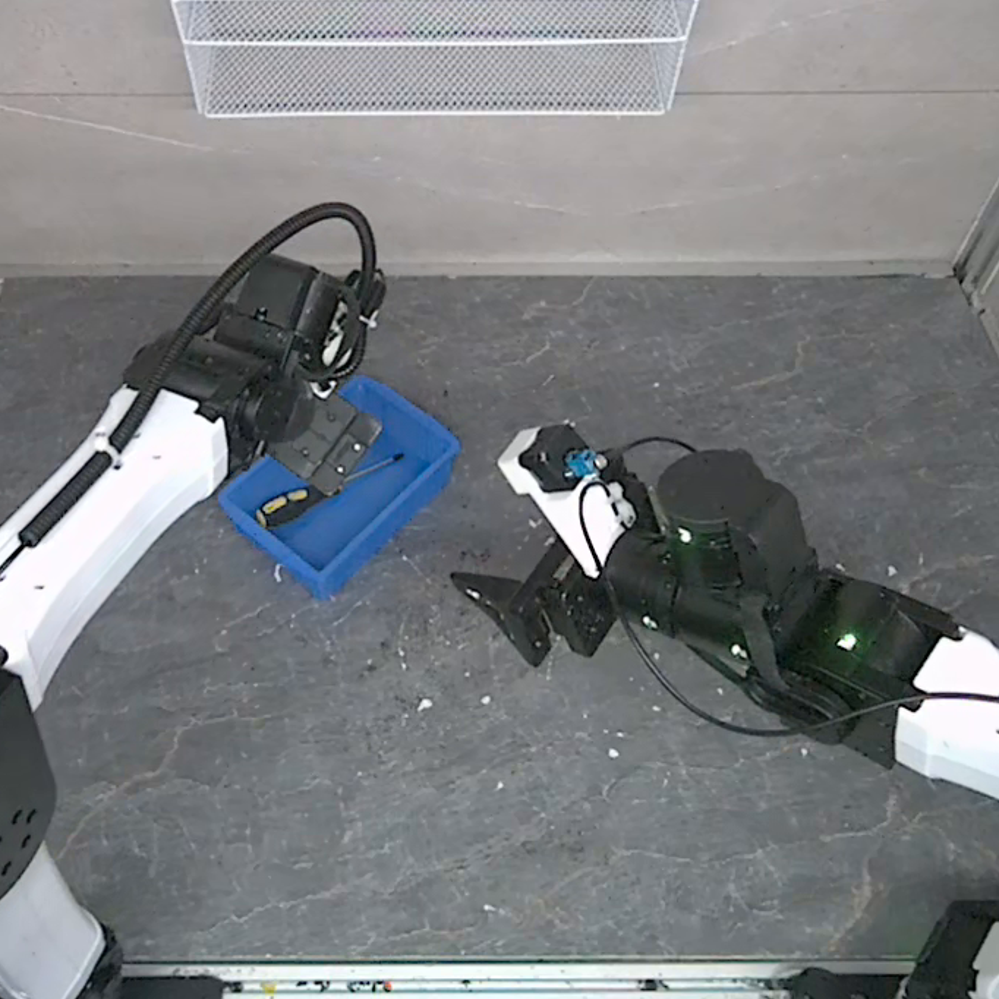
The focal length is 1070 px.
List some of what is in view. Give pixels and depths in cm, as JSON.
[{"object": "white wire mesh basket", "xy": [264, 35], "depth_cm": 95.9}]
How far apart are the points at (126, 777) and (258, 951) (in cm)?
17.5
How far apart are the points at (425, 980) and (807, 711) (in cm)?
41.1
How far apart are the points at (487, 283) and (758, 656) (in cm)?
70.9
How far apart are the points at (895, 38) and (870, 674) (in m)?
0.73
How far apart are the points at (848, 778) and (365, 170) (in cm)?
74.5
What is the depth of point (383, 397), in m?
1.06
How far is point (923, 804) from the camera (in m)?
0.86
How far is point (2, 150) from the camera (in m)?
1.14
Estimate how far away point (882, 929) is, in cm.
80.2
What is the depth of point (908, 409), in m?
1.12
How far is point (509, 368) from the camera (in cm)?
114.6
